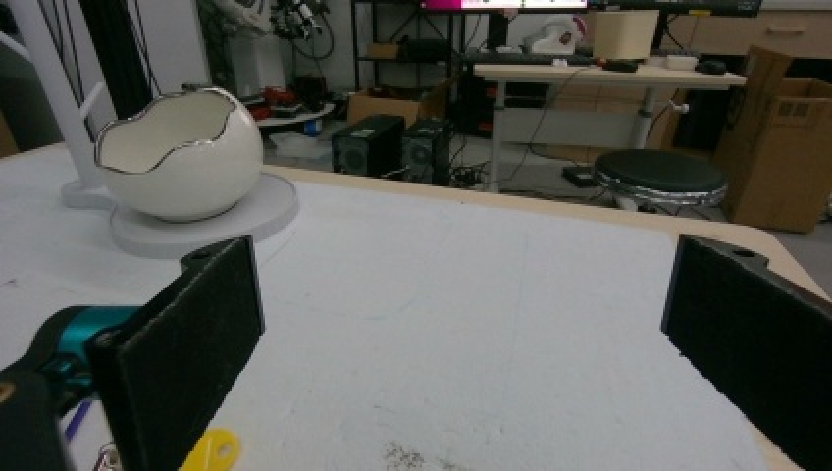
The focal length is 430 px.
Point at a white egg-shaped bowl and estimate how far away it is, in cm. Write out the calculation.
Location: (181, 152)
Edges: (112, 193), (254, 122)
Size in the image = √((254 − 112)² + (193 − 122)²) = 159 px
Real size ≈ 12.7 cm
Distance from the camera = focal length × real size / size in the image = 430 × 12.7 / 159 = 34.3 cm
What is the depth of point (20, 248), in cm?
36.2
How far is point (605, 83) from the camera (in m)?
1.28
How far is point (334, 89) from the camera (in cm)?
327.4
